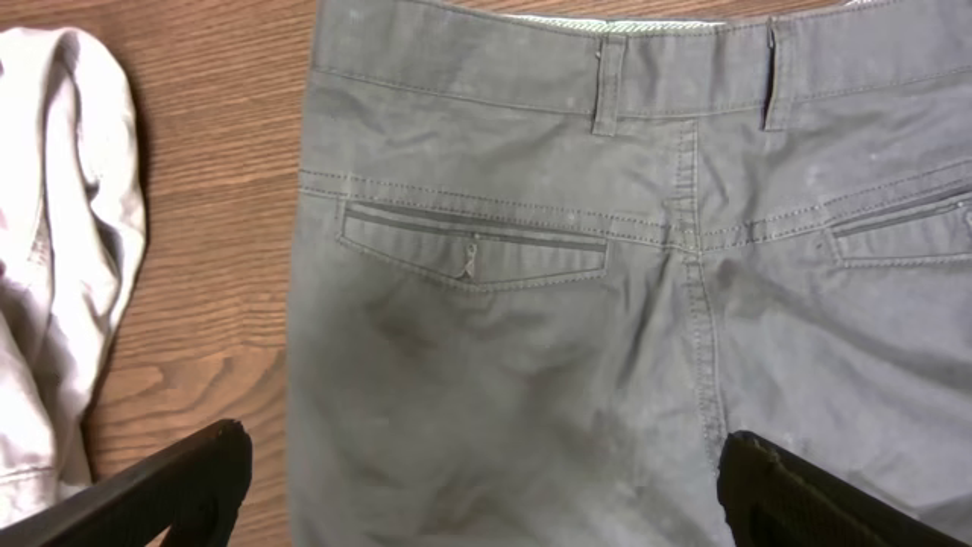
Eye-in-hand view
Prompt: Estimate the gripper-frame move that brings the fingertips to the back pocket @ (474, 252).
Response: 0.2 inches to the left; 1.1 inches down; 6.2 inches forward

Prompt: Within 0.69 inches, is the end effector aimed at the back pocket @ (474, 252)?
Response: No

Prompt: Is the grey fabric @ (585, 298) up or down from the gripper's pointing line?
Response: Down

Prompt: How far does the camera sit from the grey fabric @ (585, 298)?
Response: Around 9.7 inches

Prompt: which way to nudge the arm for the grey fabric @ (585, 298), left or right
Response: Right

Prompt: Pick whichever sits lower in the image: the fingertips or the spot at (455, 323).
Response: The fingertips

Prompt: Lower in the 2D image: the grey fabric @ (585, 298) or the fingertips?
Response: The fingertips

